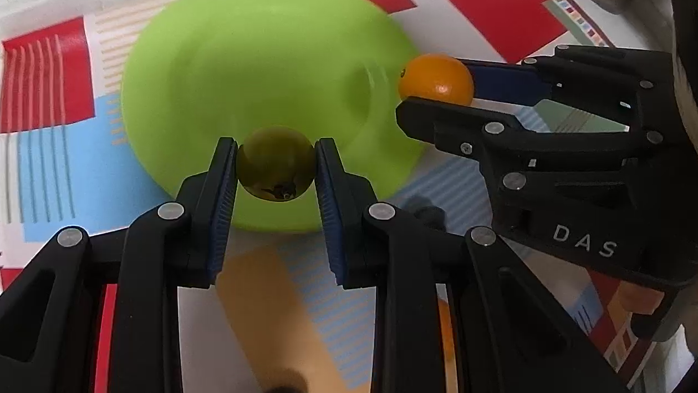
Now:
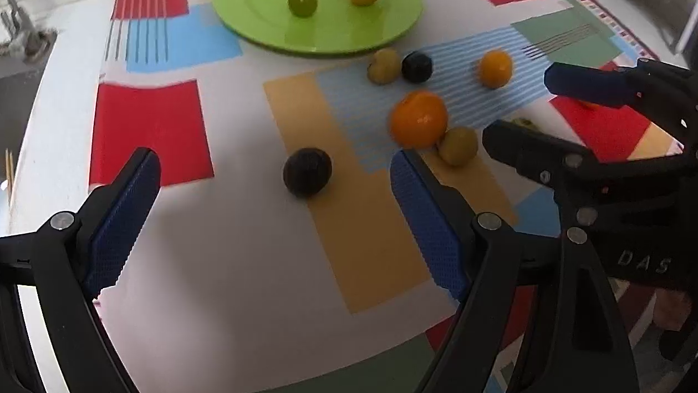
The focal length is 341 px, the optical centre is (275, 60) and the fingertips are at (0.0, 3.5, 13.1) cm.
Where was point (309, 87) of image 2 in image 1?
[270, 274]
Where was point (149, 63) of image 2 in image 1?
[52, 222]
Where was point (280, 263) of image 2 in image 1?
out of view
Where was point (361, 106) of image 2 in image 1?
[347, 303]
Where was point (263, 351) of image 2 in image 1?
out of view
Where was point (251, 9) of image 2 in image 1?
[180, 110]
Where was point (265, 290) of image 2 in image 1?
out of view
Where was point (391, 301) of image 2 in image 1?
out of view
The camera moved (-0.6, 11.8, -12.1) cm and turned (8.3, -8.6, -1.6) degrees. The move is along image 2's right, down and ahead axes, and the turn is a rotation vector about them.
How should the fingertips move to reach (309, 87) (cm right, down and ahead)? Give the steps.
Match in image 1: (270, 274)
Lens distortion: too large to triangulate
Depth by eye ~ 26.2 cm
Right of the camera = (x - centre x) * depth / focal length = (309 - 275) * 26.2 / 341 = 2.6 cm
Down from the camera = (y - centre y) * depth / focal length = (87 - 60) * 26.2 / 341 = 2.1 cm
Offset = (right, down, depth) - fingertips = (2.6, 2.1, 26.2) - (0.0, 3.5, 13.1) = (2.6, -1.4, 13.1) cm
Would closing now pinch that exact spot? no
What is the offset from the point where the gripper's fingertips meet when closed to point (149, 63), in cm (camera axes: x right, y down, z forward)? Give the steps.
Match in image 1: (52, 222)
Lens distortion: too large to triangulate
Depth by eye ~ 28.7 cm
Right of the camera ~ -11.1 cm
Down from the camera ~ 0.2 cm
Offset = (right, down, depth) - fingertips = (-11.1, 0.2, 28.7) - (0.0, 3.5, 13.1) = (-11.1, -3.3, 15.6) cm
Would closing now pinch that exact spot? no
